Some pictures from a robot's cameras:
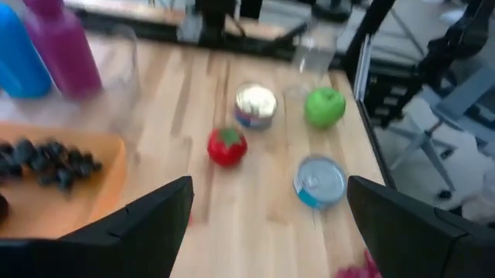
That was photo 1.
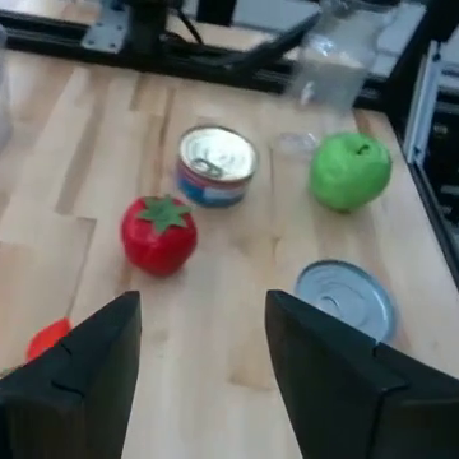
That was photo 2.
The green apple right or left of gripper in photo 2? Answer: Right
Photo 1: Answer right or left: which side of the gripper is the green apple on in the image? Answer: Right
